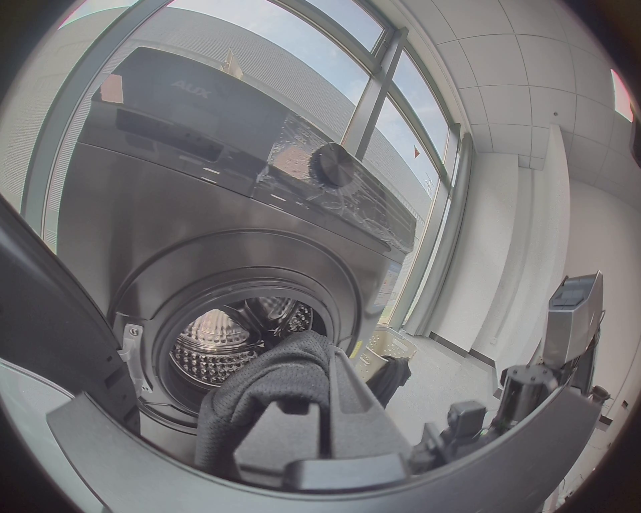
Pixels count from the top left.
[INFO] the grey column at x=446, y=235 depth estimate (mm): 1805
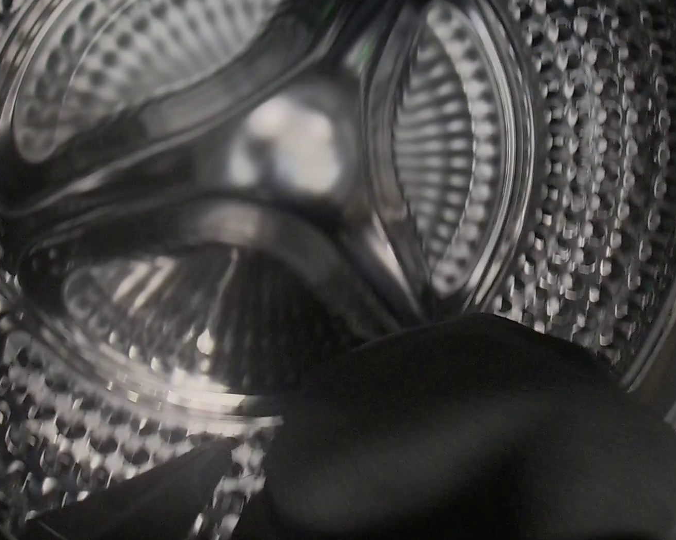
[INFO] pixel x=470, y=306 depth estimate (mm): 284
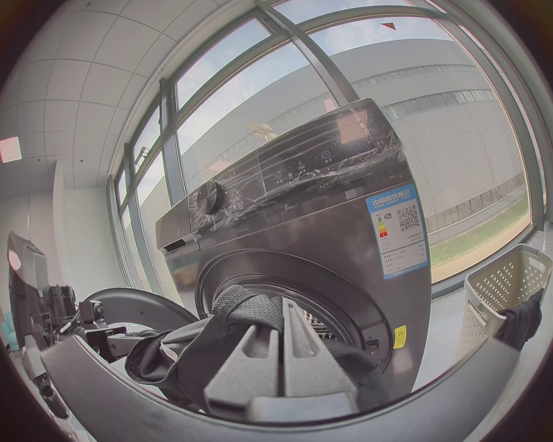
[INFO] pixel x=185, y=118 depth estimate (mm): 1226
